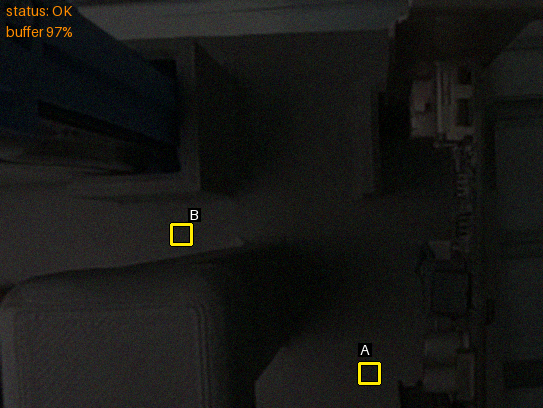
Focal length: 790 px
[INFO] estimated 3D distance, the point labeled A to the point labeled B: 6.9 cm.
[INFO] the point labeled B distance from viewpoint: 23.8 cm.
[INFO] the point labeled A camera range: 23.0 cm.
